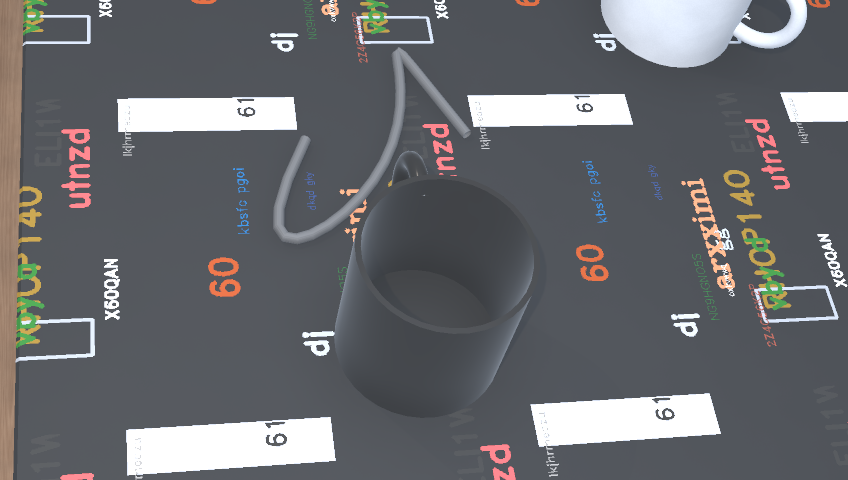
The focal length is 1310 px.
the mug at (436,279) further than 30 cm from cam
Yes or no? Answer: Yes.
I'm checking: the spot at (378,241) further than 100 cm from the camera? Yes or no? Answer: No.
Let me know the depth of the spot at (586,467). Give it in centimeters. Answer: 68.8 cm.
Give me the range from the camera to the spot at (444,88). Give it in centimeters. Answer: 81.3 cm.
Which is closer: the spot at (360,370), the spot at (454,3)? Answer: The spot at (360,370).
Estimate the camera's range to the spot at (401,174). Give it in centimeters. Answer: 70.3 cm.
At what distance from the camera does the spot at (416,135) appear, in centimeters? Answer: 78.9 cm.
